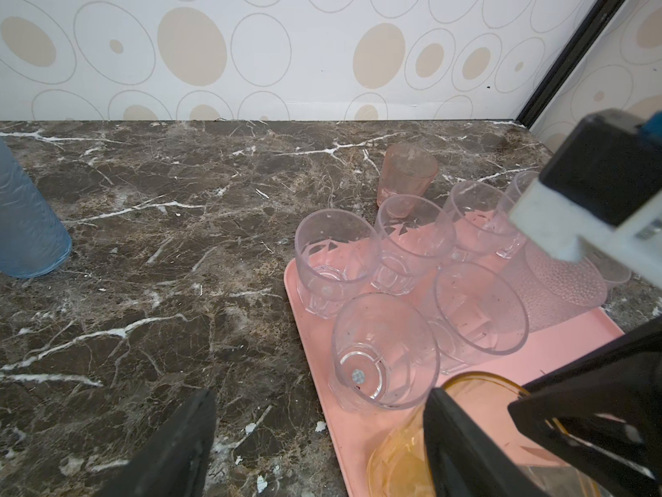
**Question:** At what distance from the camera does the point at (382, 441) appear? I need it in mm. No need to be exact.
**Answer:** 255

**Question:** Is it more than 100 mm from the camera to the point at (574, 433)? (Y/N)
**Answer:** Y

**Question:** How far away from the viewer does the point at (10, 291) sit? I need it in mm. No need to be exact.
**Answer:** 275

